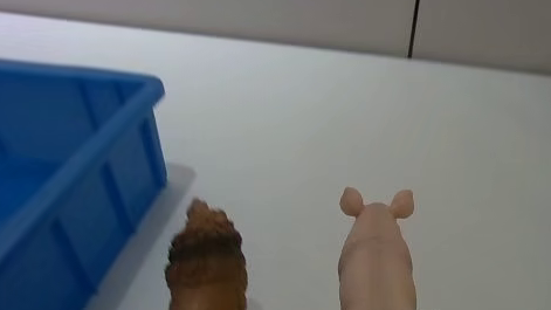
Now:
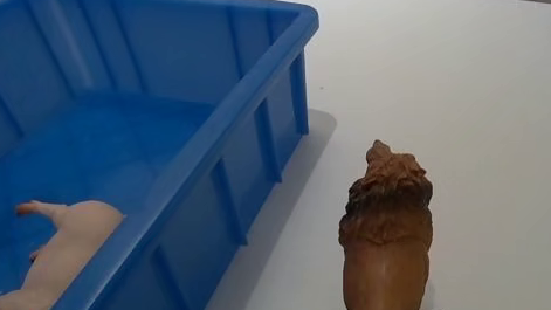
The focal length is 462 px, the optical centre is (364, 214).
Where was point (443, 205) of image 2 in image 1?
[286, 243]
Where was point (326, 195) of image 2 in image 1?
hidden
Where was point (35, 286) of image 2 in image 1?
out of view
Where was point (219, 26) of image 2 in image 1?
[70, 93]
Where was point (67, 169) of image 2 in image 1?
out of view
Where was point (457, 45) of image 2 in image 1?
[313, 97]
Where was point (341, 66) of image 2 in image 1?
[203, 120]
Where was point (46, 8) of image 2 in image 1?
out of view
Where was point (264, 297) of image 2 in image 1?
out of view
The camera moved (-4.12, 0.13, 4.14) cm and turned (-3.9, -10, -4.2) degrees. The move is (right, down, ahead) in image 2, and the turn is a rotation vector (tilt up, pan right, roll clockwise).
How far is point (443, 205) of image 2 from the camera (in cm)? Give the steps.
In image 1: (286, 243)
Lens distortion: small
Corrected for the turn = (286, 243) rotated by (3.9, 10, 4.2) degrees = (367, 209)
Disparity in x = 367 - 443 = -76 px
Pixels from centre = 367 - 364 = 3 px
Depth = (focal length × move right - pixels from centre × move ahead) / disparity = (462 × (-4.12) - 3 × 4.14) / (-76) = (-1903.44 - 12.42) / (-76) = -1915.86 / (-76) = 25.2 cm
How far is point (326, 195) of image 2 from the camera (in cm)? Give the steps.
In image 1: hidden, so can't triangulate
Depth by eye ≈ 25.0 cm
